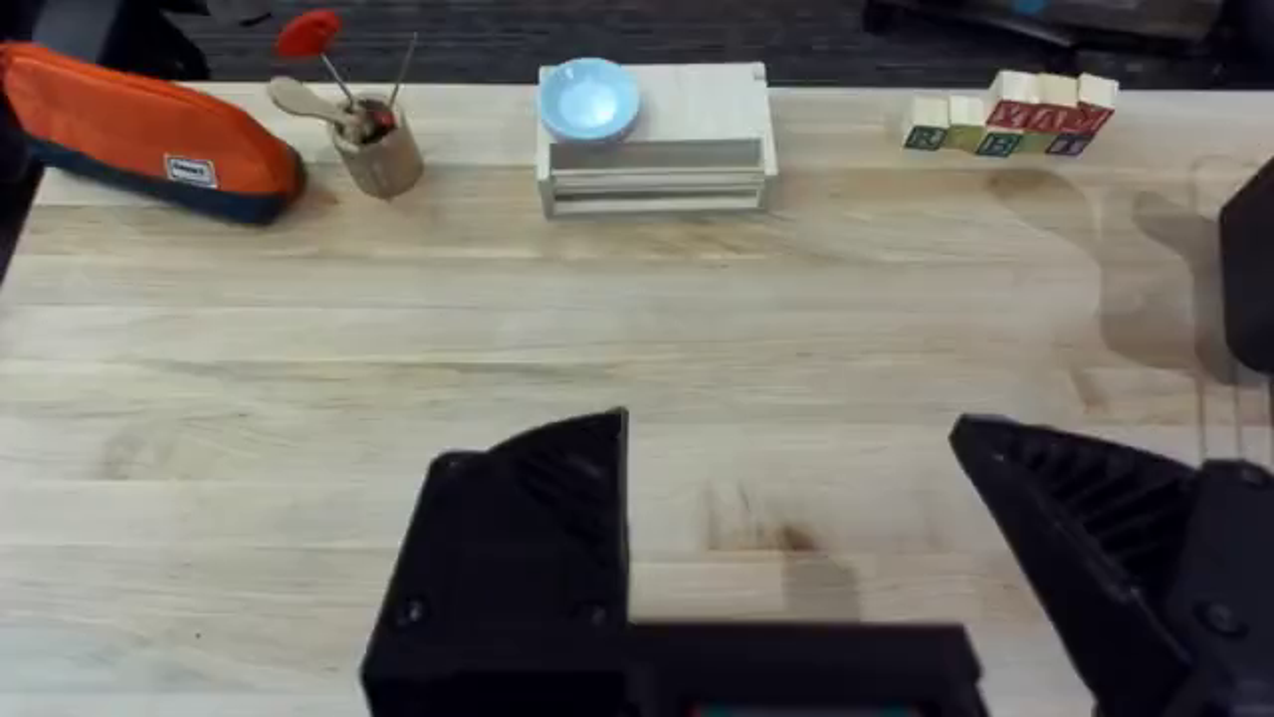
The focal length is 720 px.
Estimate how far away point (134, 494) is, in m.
0.513
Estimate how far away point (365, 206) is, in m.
0.607
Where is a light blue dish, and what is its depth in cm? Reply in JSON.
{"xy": [590, 98], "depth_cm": 56.9}
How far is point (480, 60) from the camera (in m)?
1.515
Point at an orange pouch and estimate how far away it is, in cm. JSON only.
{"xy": [130, 130], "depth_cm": 55.2}
